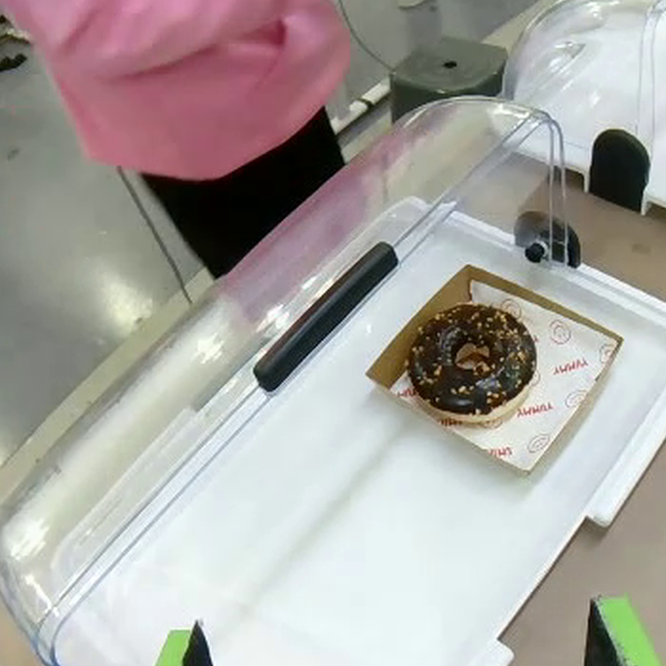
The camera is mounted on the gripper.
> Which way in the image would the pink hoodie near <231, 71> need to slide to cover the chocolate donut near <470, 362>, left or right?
right
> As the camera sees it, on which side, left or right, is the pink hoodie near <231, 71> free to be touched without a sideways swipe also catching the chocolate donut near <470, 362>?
left
